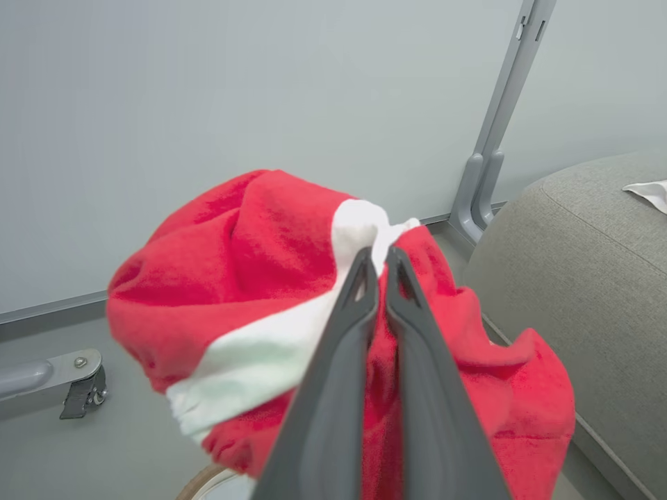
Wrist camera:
Input: What is the distance between the camera and the spot at pixel <169, 196>, in mm?
Output: I'd estimate 504 millimeters.
Input: Which sits in front relative to the camera, the spot at pixel <58, 451> or the spot at pixel <626, 112>?
Output: The spot at pixel <58, 451>, by the look of it.
Input: Is the gap between the camera and the spot at pixel <376, 101> smaller than 670 millimeters? Return a boolean.
Output: true
Input: What is the distance between the camera and the spot at pixel <194, 248>, in mm?
Output: The spot at pixel <194, 248> sits about 112 millimeters away.
Input: The spot at pixel <333, 99> vs the spot at pixel <488, 180>: is the first one nearer the camera? Return a boolean.
Output: true
Input: Distance between the spot at pixel <169, 196> and the spot at pixel <488, 180> please
Report lengths in mm.
Output: My estimate is 639 millimeters.
